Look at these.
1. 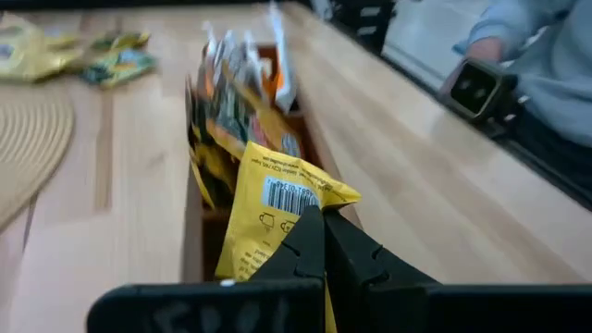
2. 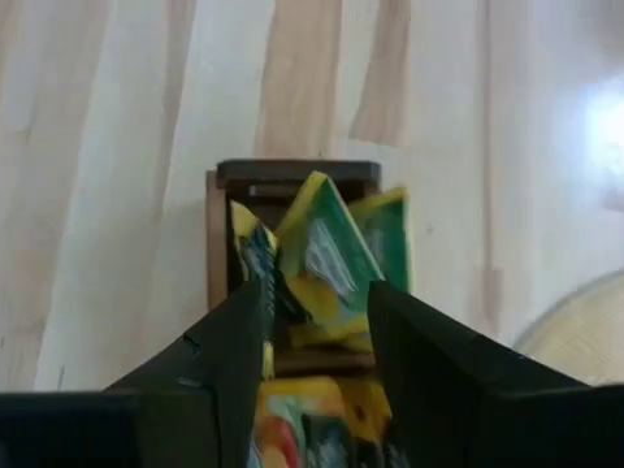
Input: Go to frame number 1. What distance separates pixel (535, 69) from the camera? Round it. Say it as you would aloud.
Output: Sixty-two centimetres
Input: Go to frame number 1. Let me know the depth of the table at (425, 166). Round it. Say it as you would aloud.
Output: Twenty-five centimetres
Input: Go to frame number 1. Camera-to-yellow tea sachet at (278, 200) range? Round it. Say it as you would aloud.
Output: Eleven centimetres
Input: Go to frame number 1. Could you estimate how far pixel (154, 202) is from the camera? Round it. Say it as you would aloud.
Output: Twenty centimetres
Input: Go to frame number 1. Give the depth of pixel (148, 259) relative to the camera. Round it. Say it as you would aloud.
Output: Seventeen centimetres
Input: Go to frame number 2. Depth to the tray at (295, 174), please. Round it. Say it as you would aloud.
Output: Seventeen centimetres
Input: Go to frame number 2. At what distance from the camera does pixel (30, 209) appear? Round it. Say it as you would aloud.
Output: Twenty centimetres
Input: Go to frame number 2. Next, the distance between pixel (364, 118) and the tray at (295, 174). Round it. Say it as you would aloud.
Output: Ten centimetres
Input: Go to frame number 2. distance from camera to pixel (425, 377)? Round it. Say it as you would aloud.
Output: Eight centimetres
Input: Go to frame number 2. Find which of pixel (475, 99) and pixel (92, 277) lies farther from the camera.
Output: Pixel (475, 99)
